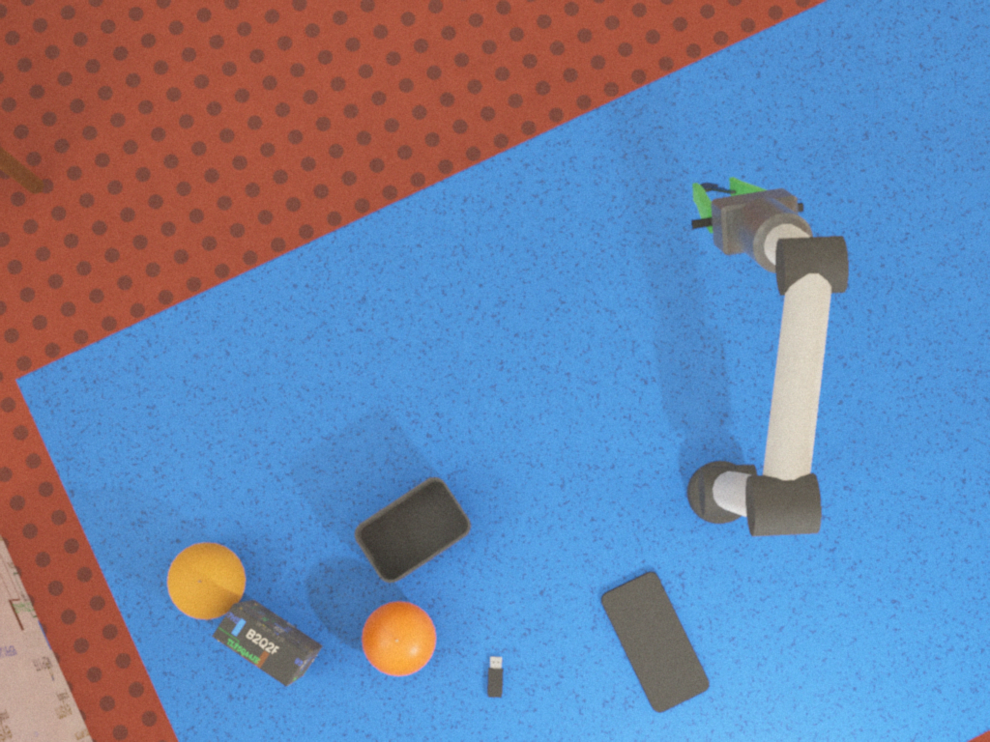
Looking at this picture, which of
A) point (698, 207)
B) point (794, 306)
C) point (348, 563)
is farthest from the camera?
point (348, 563)

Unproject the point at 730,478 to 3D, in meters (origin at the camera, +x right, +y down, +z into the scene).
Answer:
(0.233, 0.107, 1.711)

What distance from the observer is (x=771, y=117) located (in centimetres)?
194.8

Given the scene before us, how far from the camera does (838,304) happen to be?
1926mm

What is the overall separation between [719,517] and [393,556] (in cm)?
35.8

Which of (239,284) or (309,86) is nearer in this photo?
(239,284)

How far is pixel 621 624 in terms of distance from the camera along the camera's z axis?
188.1cm

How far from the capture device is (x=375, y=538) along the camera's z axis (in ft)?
6.218

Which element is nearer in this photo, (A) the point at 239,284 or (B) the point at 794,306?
(B) the point at 794,306

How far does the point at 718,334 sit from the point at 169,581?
2.151 feet

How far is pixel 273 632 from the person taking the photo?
173.4cm

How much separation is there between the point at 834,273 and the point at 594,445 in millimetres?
455

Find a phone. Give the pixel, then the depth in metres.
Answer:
(655, 642), 1.879 metres

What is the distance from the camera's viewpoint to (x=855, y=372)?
6.294 feet

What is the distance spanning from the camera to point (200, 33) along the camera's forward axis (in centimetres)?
292.1

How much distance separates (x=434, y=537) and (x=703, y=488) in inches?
12.00

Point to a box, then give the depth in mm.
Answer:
(267, 642), 1733 mm

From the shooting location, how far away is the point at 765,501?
57.38 inches

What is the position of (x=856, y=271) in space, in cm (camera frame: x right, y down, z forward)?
(40.3, -11.2, 193.0)
